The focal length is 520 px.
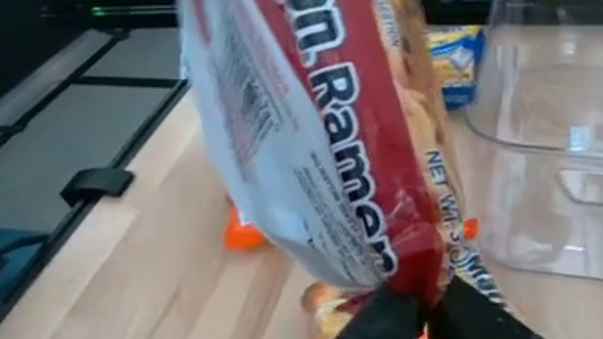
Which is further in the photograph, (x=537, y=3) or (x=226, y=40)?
(x=537, y=3)

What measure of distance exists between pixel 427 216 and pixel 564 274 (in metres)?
0.239

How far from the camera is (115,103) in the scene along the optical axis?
2389mm

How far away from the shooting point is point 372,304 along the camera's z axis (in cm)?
8.4

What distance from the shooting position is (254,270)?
340 mm

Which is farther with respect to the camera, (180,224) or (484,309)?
(180,224)

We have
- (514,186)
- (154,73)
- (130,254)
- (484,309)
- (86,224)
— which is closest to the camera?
(484,309)

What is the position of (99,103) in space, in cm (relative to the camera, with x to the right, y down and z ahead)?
(-88.3, -28.6, 241.8)

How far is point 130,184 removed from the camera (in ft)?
1.440

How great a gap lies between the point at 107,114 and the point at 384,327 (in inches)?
95.28

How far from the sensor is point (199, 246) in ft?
1.207

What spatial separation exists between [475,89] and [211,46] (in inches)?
13.56

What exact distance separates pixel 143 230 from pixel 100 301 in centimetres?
6.2

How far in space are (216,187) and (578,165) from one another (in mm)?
271

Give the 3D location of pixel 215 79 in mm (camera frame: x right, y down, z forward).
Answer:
(-18, -19, 116)

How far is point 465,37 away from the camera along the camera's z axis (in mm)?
450

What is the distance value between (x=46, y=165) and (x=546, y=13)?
2.063 metres

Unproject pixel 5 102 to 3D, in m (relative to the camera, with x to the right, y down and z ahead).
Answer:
(-1.336, -0.301, 2.539)

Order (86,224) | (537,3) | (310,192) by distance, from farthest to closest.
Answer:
1. (537,3)
2. (86,224)
3. (310,192)

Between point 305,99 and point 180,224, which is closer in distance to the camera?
point 305,99

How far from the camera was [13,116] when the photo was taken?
2.455 metres

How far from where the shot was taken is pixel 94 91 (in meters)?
2.519

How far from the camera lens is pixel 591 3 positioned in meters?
0.445
